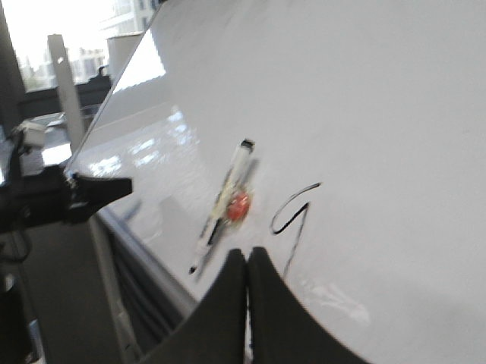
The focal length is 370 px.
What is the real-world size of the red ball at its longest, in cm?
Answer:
3.1 cm
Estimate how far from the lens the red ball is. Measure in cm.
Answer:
36.6 cm
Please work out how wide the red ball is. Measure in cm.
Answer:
1.8 cm
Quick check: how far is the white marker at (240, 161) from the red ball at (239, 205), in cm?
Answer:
4.4 cm
